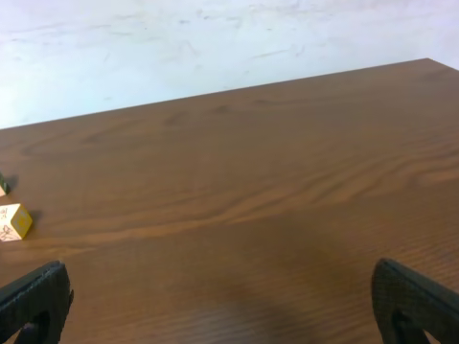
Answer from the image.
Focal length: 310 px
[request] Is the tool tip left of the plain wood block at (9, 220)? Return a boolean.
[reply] false
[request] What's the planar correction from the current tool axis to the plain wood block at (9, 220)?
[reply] 8.7 in to the left, then 4.5 in down.
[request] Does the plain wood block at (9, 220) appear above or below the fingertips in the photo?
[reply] Above.
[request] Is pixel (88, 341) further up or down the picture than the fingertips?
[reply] Down.
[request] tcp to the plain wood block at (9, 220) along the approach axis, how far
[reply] Roughly 8.0 in.
